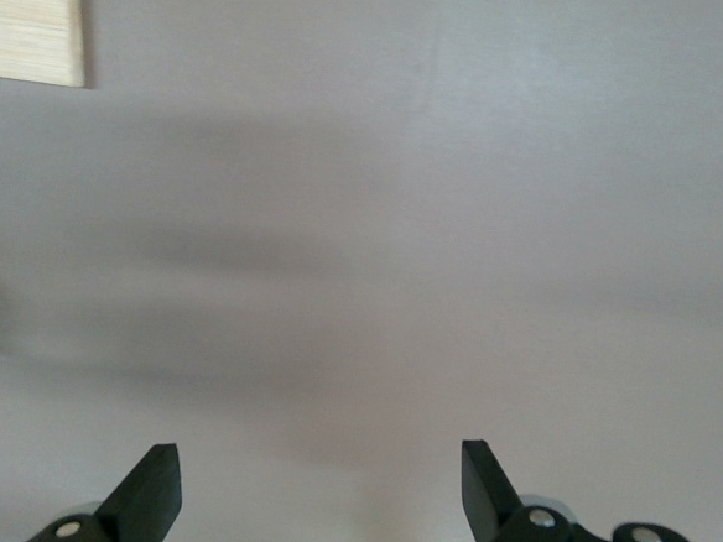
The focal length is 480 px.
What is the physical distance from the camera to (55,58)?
0.378 metres

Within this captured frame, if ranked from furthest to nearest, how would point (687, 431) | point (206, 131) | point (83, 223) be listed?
1. point (687, 431)
2. point (83, 223)
3. point (206, 131)

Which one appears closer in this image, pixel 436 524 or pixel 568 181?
pixel 568 181

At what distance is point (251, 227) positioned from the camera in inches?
17.13

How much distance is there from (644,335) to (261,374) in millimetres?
382

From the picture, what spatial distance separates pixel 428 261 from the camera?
1.462ft

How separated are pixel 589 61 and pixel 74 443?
631 mm

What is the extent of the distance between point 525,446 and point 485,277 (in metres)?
0.203

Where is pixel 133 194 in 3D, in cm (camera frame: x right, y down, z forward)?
(-20.5, -6.8, 42.5)

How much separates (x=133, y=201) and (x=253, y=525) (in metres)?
0.393

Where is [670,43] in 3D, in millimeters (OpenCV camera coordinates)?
(246, -181, 383)

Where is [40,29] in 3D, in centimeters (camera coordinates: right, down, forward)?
(-25.2, -19.0, 37.0)

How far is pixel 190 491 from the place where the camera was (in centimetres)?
53.8

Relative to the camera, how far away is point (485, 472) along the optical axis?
126 mm

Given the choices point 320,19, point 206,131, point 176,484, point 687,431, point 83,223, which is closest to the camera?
point 176,484

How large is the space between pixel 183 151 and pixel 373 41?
0.605ft

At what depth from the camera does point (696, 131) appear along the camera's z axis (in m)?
0.406

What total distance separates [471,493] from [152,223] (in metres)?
0.386

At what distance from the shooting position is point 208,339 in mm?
474

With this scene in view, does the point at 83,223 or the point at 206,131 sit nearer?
the point at 206,131

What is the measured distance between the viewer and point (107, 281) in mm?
453

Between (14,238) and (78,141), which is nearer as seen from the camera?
(78,141)

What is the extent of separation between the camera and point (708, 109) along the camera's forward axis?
15.74 inches
